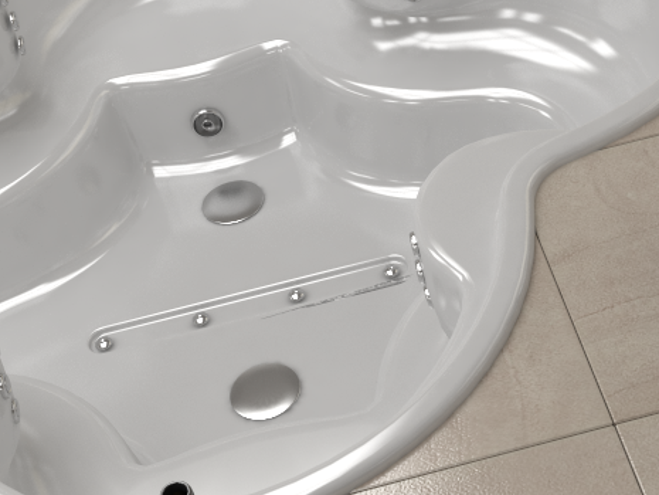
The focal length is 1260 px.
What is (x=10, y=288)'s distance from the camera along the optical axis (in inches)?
112

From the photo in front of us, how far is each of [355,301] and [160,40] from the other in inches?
32.7

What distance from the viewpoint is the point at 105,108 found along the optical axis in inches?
115

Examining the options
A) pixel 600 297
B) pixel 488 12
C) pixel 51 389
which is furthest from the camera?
pixel 488 12

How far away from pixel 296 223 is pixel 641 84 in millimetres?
826

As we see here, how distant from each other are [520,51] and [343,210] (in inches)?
20.8

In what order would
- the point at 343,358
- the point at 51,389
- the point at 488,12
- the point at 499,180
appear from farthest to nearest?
the point at 488,12 > the point at 343,358 > the point at 51,389 > the point at 499,180

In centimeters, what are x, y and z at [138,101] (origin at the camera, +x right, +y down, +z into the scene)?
(-44, -33, 297)

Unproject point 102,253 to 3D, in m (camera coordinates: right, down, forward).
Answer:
(-0.51, 0.02, 2.90)

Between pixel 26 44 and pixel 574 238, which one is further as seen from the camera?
pixel 26 44

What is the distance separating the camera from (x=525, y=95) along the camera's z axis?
265cm

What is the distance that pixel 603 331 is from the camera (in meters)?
1.64

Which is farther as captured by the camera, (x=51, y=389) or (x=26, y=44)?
(x=26, y=44)

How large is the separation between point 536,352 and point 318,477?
34 centimetres

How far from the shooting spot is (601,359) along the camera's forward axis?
5.28 ft

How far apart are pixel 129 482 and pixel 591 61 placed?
4.23 ft

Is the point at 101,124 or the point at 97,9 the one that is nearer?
the point at 101,124

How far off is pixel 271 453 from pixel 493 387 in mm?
604

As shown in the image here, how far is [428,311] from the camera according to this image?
2.26m

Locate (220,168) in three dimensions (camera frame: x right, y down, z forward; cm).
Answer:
(-26, -19, 304)

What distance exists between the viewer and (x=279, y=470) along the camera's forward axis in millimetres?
2073

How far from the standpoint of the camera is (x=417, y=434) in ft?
5.13

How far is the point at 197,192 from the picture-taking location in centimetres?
300
